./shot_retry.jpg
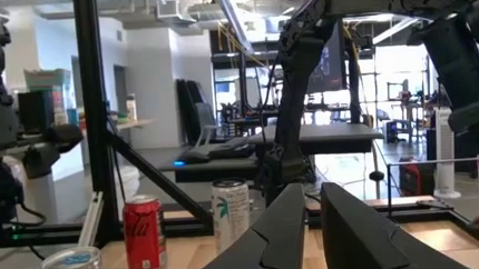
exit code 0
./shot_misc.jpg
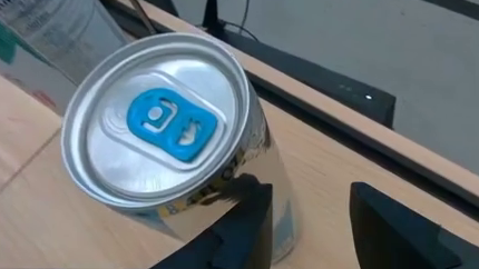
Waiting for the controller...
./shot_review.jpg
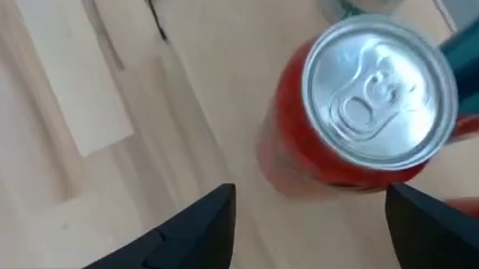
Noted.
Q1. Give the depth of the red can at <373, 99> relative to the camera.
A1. The red can at <373, 99> sits 0.12 m from the camera.

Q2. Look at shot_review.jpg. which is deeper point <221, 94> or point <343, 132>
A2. Between point <221, 94> and point <343, 132>, the one lying at greater depth is point <221, 94>.

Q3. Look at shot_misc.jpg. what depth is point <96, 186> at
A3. The z-distance from the camera to point <96, 186> is 0.09 m.

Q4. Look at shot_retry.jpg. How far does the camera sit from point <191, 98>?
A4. Point <191, 98> has a depth from the camera of 4.37 m.

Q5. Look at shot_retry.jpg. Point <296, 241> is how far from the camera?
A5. Point <296, 241> is at a depth of 0.07 m.

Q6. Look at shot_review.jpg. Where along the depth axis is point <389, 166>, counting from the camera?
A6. Relative to the camera, point <389, 166> sits at a depth of 0.11 m.

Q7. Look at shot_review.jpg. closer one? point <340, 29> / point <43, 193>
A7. Comparing how far point <340, 29> and point <43, 193> are from the camera, the nearer is point <340, 29>.

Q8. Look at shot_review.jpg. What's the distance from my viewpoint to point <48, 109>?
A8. The distance between the lens and point <48, 109> is 0.28 m.

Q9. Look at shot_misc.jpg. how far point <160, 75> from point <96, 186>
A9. The vector from point <160, 75> to point <96, 186> has a length of 0.03 m.

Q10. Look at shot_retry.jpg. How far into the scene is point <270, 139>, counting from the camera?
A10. Looking through the camera, point <270, 139> is about 0.76 m away.

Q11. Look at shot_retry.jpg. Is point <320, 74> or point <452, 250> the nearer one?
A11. Comparing how far point <320, 74> and point <452, 250> are from the camera, the nearer is point <452, 250>.

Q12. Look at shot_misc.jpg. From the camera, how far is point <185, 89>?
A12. Point <185, 89> lies at roughly 0.10 m from the camera.

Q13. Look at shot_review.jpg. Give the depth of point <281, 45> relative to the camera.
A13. The estimated depth of point <281, 45> from the camera is 0.25 m.

